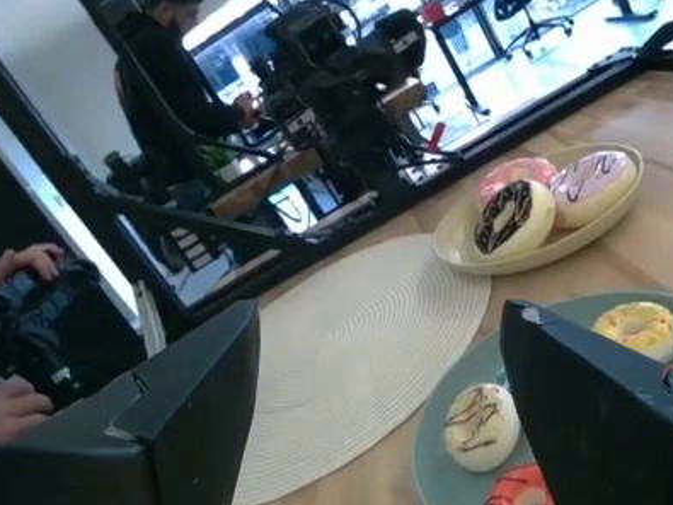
If you measured from the camera, would the spot at (520, 434) or the spot at (365, 408) be closer?
Answer: spot at (520, 434)
Find the distance between the spot at (353, 224) and the camera. In cm, please. Just the number.
Answer: 76.4
Note to self: check how much farther the spot at (207, 113) is from the camera than the spot at (368, 449). In cm, please. Just the number.
Answer: 167.5
camera to the spot at (150, 77) distance pls
In cm, please. Just the number.
Answer: 193.0
What is the depth value of the spot at (626, 26) (cm)? Just the number.
Answer: 397.5
